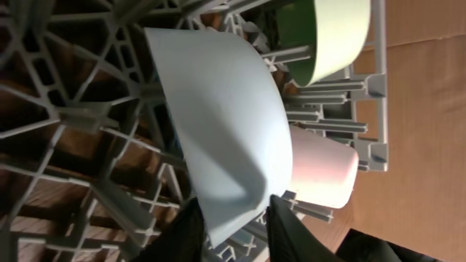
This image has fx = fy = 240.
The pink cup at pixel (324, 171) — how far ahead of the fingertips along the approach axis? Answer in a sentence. The pink cup at pixel (324, 171) lies ahead of the gripper tips, along the gripper axis, by 4.1in.
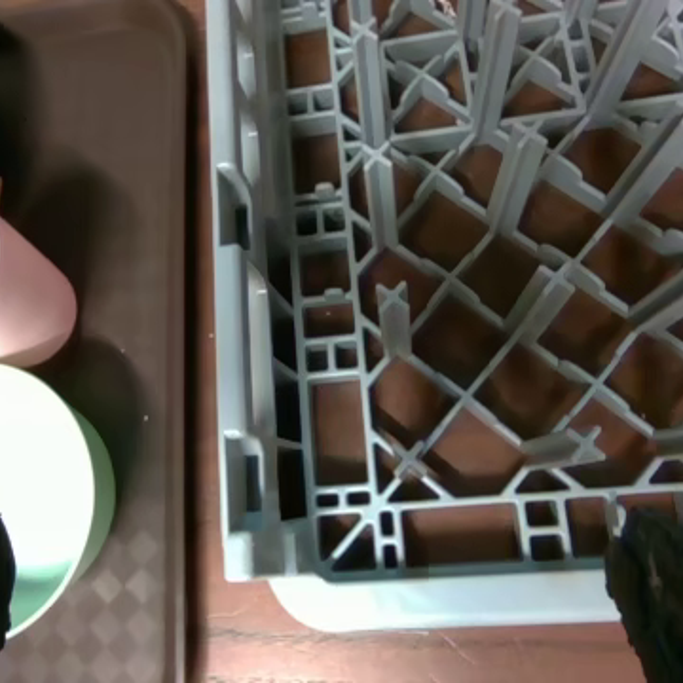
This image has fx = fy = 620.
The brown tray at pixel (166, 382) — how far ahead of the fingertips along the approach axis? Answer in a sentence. The brown tray at pixel (166, 382) lies ahead of the gripper tips, along the gripper axis, by 7.9in.
